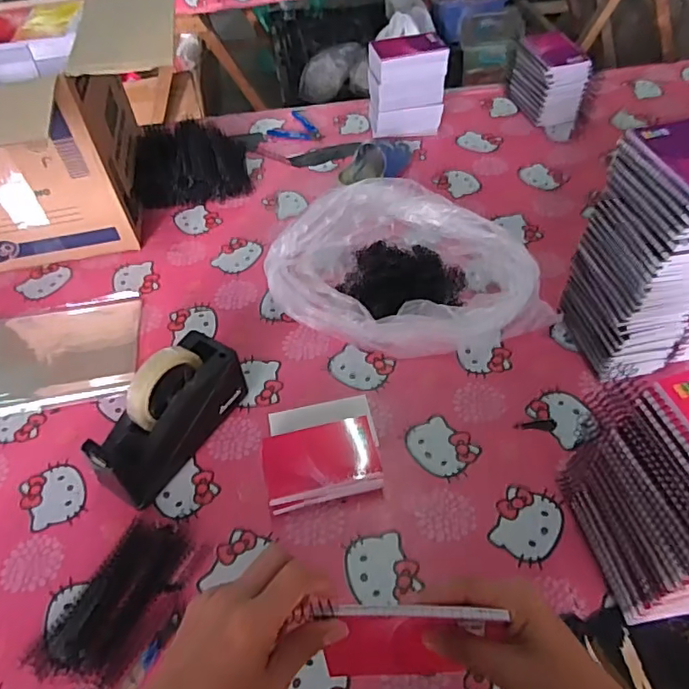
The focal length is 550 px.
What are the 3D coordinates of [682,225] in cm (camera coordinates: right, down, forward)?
(33.6, -11.8, 55.0)

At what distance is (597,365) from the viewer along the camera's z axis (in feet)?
2.443

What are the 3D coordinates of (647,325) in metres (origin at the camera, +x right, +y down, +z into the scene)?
(0.370, -0.023, 0.676)

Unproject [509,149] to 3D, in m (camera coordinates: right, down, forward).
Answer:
(0.335, -0.397, 1.128)

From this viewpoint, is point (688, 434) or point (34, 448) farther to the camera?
point (34, 448)

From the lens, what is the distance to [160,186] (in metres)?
1.057

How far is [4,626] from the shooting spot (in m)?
0.598

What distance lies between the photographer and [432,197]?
2.732ft

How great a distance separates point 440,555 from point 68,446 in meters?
0.497

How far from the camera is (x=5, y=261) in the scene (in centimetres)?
95.1

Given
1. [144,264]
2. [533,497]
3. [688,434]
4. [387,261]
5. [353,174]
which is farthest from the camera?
[353,174]

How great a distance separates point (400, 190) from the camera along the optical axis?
844 millimetres

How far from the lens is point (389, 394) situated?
0.755 metres

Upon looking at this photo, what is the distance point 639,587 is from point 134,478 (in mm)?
542

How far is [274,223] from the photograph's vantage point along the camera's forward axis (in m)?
1.007

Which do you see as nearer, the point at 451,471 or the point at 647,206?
the point at 647,206

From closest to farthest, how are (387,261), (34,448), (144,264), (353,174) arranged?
(34,448)
(387,261)
(144,264)
(353,174)

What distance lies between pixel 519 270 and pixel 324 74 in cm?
203.6

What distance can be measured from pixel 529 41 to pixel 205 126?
67.3 centimetres

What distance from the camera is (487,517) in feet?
2.102

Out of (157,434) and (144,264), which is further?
(144,264)

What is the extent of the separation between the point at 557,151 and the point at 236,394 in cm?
80.9

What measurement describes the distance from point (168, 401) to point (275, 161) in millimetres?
660
